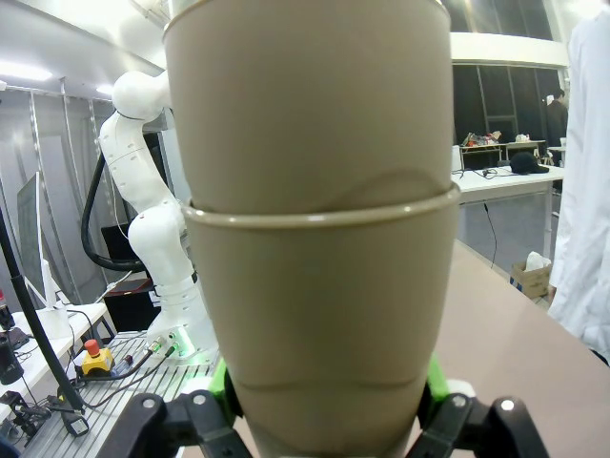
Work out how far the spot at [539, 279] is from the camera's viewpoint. 197.2 centimeters
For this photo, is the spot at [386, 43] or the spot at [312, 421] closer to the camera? the spot at [386, 43]
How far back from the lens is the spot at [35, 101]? 271.7 centimeters
